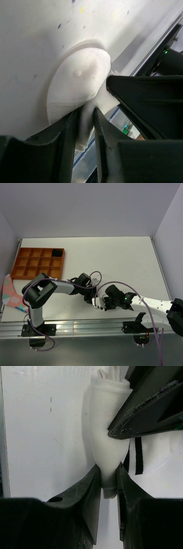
Quick one: is the striped cuff at (x=137, y=455) leftward of the tool tip?
A) Yes
B) No

B)

Estimate the distance from the camera to the striped cuff at (x=137, y=455).
A) 6 centimeters
B) 3 centimeters
C) 10 centimeters
D) 16 centimeters

D)

How far off is the white sock at (x=105, y=430) from whoever took this picture?
A) 12 centimeters
B) 20 centimeters

A)

Can you confirm the jaws are lined up with the white sock at (x=105, y=430) to within 3 centimeters?
A) No
B) Yes

A)

